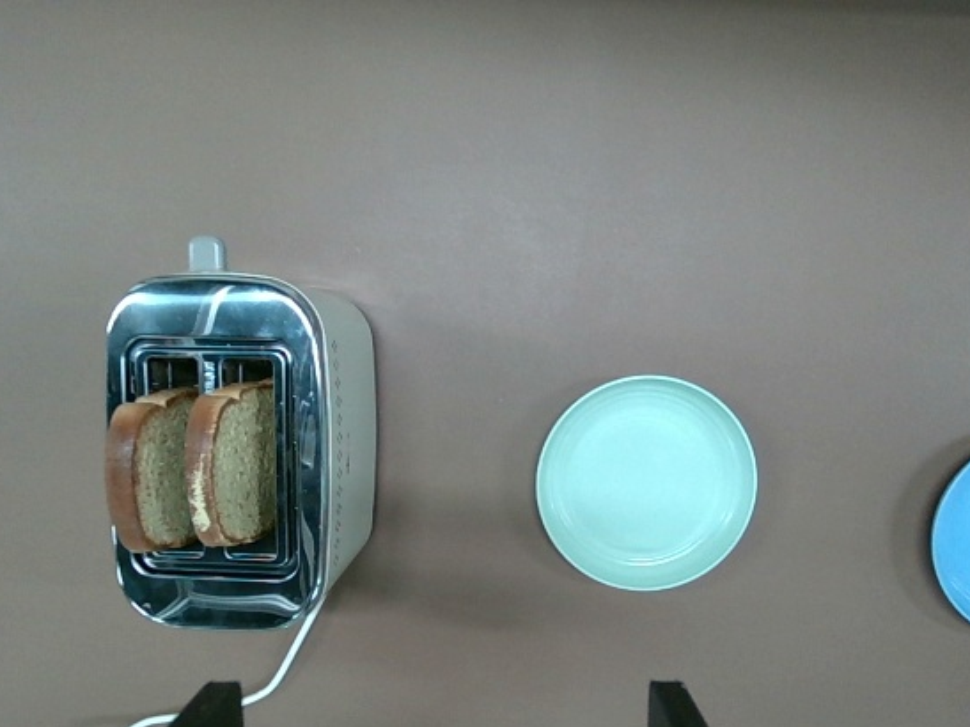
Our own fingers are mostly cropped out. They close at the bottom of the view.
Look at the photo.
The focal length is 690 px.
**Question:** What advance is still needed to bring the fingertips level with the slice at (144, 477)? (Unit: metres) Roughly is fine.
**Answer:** 0.27 m

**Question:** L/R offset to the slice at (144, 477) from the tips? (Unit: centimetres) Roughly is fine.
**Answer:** 21 cm left

